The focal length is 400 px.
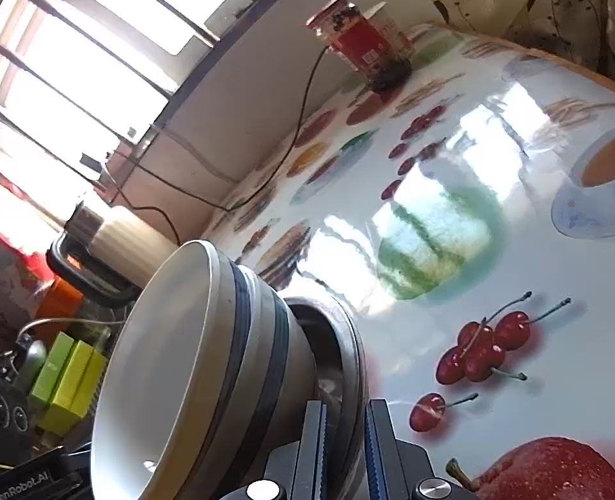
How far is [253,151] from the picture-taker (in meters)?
0.77

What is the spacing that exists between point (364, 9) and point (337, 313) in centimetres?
64.3

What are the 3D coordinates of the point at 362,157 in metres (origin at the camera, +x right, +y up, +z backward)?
(0.054, 0.095, -0.392)

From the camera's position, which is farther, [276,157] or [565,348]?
[276,157]

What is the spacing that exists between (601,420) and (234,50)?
742 mm

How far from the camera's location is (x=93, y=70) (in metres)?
0.68

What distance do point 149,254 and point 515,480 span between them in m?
0.66

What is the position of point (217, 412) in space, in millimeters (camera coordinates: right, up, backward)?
(-24, -42, -96)

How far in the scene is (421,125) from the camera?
1.110 feet

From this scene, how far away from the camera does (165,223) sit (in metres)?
0.86

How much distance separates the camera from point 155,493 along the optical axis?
8.9cm

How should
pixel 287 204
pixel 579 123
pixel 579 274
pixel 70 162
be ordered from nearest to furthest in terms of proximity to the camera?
1. pixel 579 274
2. pixel 579 123
3. pixel 287 204
4. pixel 70 162

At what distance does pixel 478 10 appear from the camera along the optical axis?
1.507 feet

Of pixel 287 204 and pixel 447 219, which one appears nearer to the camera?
pixel 447 219

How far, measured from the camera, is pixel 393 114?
1.338ft

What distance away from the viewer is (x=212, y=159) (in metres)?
0.78

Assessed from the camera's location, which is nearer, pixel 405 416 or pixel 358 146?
pixel 405 416

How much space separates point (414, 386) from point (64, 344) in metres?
0.77

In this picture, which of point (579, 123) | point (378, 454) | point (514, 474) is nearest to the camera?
point (378, 454)

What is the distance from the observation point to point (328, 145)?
19.82 inches

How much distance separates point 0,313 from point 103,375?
56.6 cm

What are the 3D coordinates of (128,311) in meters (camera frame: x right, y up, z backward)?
(-0.425, -0.132, -0.862)

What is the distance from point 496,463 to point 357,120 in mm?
441
